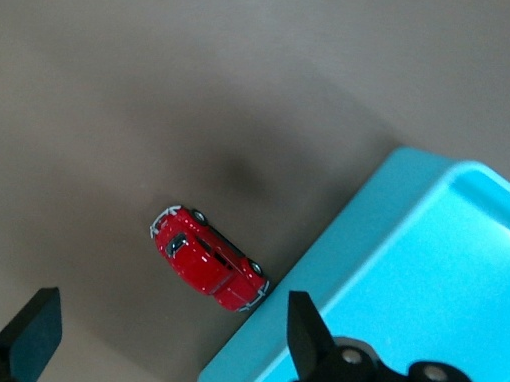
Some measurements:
The straight-line distance between the gripper tips and the toy at (199, 253) is 15.3 centimeters.
